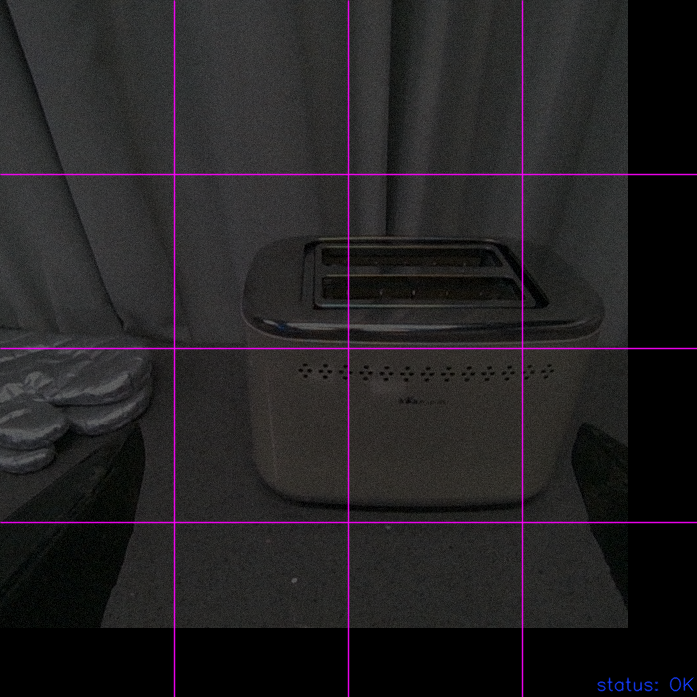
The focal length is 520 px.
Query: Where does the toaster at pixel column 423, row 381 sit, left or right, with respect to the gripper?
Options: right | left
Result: right
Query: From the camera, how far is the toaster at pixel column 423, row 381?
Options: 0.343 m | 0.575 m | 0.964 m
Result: 0.343 m
